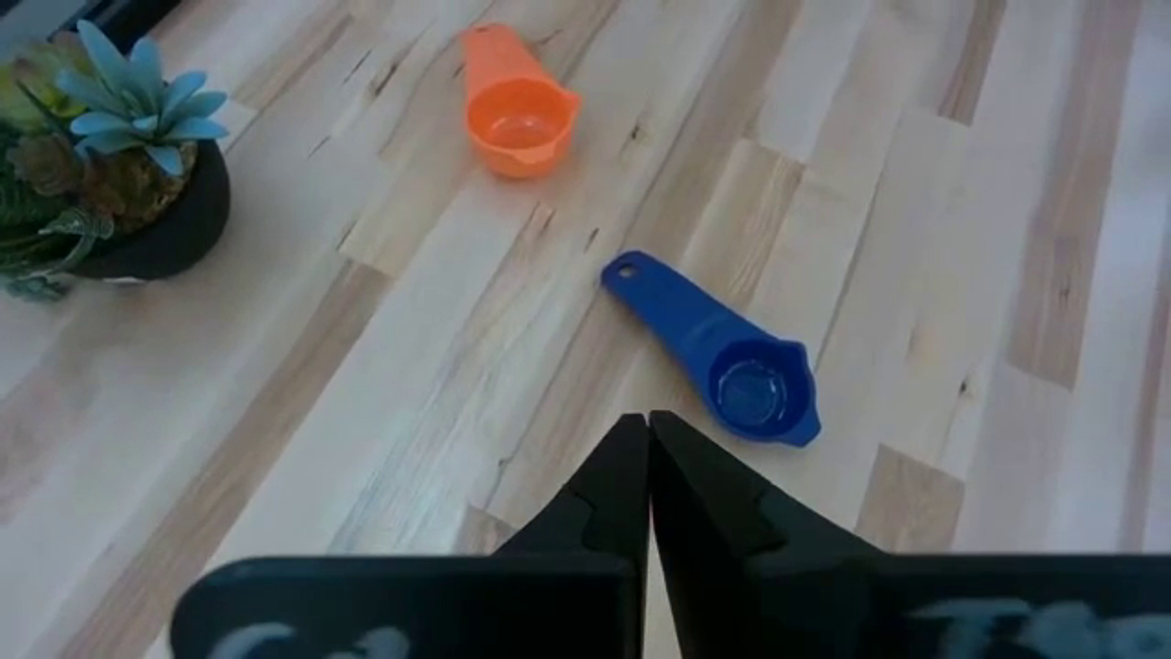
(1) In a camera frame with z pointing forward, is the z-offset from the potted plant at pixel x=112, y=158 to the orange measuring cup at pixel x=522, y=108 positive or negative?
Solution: positive
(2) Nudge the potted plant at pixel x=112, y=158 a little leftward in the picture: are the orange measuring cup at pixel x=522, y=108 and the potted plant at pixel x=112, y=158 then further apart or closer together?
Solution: further apart
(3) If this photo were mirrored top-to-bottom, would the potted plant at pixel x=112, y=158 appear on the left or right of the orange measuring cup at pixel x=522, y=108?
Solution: left
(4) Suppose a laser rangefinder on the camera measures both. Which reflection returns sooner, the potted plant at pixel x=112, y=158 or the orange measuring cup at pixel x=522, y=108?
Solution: the potted plant
